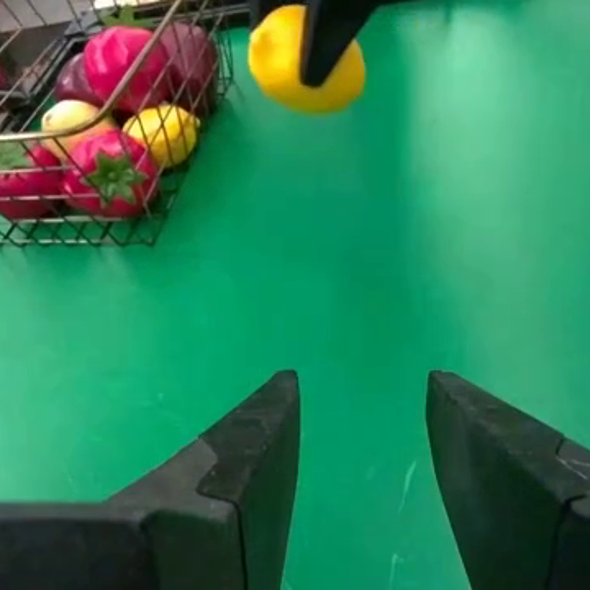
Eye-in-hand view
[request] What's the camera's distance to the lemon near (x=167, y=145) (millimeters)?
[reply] Looks like 429 millimeters.
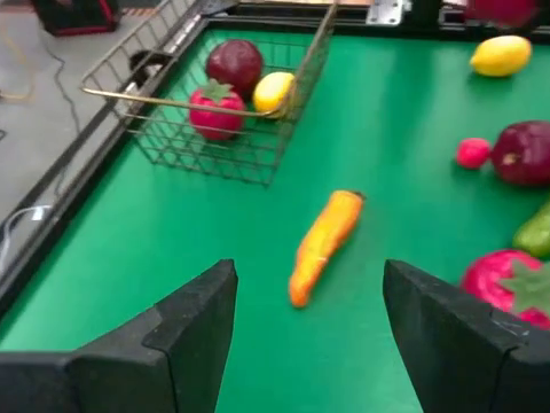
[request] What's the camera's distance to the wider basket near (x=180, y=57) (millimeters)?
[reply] Looks like 596 millimeters.
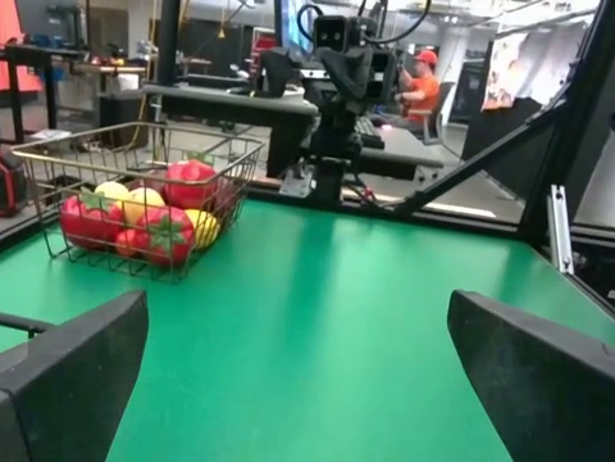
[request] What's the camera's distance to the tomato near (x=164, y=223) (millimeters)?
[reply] Looks like 459 millimeters.
